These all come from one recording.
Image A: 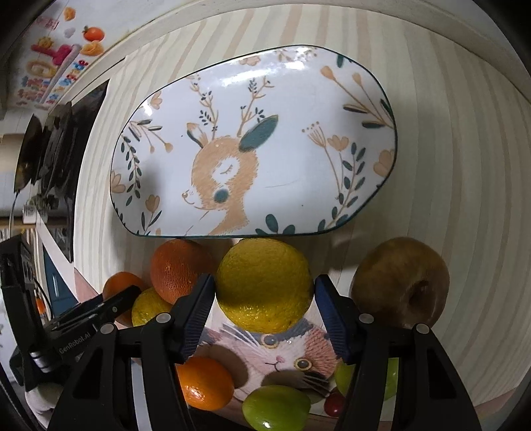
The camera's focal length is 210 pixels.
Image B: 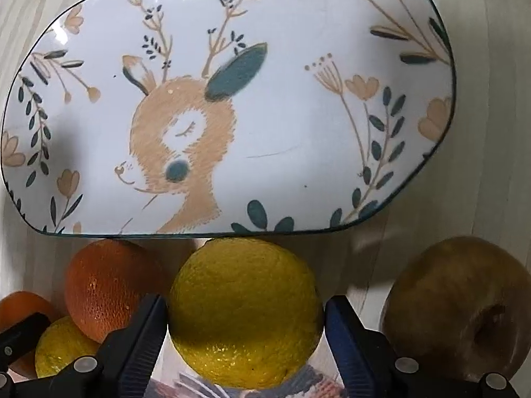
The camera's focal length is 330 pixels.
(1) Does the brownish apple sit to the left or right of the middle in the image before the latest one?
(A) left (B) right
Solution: (B) right
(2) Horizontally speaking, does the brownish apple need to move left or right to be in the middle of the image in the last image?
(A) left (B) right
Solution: (A) left
